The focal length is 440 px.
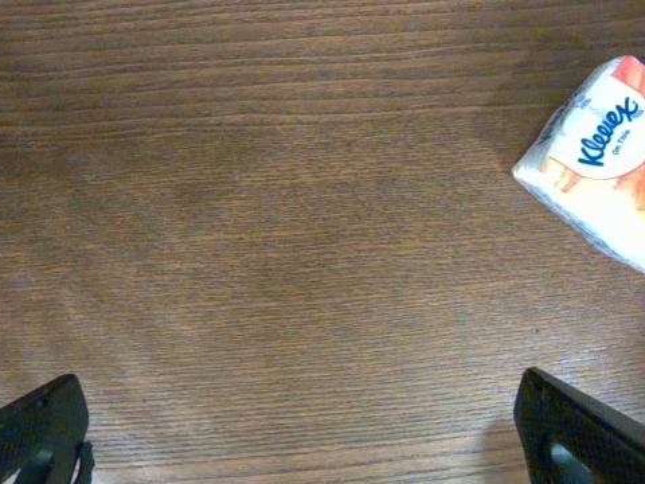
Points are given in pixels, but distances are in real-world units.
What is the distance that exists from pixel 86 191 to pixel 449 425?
0.185 m

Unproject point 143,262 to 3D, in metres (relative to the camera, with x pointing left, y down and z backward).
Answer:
(0.077, 0.009, -0.184)

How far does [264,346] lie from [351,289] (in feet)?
0.146

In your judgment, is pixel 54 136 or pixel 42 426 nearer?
pixel 42 426

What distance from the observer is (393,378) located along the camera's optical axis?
187mm

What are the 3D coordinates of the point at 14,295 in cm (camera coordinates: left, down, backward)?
(13.6, 2.3, -18.5)

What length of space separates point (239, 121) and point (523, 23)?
12.3 centimetres

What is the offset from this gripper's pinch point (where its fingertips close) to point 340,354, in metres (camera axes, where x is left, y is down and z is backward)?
(-0.013, 0.014, -0.091)

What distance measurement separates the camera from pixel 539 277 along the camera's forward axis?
7.28 inches

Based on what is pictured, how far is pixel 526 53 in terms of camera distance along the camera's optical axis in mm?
180

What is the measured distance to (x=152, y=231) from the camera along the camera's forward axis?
0.184m

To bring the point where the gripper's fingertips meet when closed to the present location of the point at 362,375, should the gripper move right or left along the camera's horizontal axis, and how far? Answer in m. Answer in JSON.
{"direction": "right", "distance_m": 0.022}

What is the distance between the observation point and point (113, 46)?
0.590ft

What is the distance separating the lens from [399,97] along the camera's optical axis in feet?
0.595

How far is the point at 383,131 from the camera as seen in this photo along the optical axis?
7.16 inches

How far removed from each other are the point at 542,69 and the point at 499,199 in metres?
0.056

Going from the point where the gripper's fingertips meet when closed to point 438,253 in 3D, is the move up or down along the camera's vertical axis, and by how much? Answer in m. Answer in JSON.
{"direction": "up", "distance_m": 0.029}

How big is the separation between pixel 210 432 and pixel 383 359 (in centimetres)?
8.2

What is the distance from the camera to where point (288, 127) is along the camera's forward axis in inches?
7.15

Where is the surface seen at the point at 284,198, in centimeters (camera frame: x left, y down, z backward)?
(1.6, -1.8, -18.3)

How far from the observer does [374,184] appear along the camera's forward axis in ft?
0.600

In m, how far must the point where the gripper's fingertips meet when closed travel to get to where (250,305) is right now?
0.094

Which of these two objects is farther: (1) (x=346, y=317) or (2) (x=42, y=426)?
(1) (x=346, y=317)

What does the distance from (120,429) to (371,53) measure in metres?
0.194

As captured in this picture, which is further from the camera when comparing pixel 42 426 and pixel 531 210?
pixel 531 210
